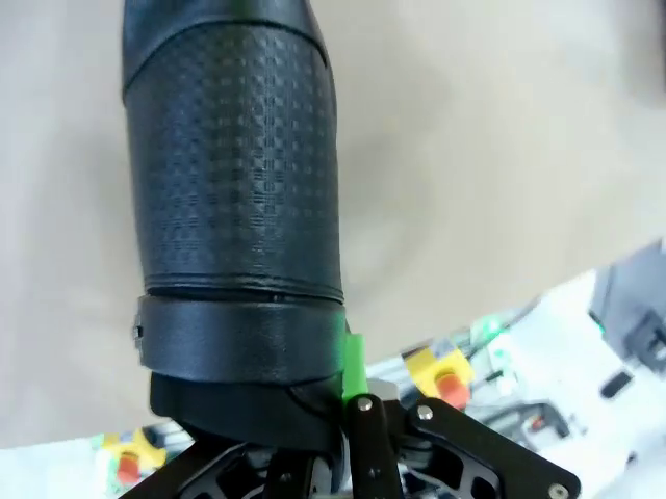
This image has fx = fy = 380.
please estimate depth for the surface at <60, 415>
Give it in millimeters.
291 millimeters.
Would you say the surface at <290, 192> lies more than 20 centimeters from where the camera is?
no
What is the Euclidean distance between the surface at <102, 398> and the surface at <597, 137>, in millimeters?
I'd say 490 millimeters.
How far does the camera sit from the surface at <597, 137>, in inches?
Close to 9.7 inches.
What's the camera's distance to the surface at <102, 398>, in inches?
It's 11.3 inches away.
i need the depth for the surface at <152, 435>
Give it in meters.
Approximately 0.496 meters.
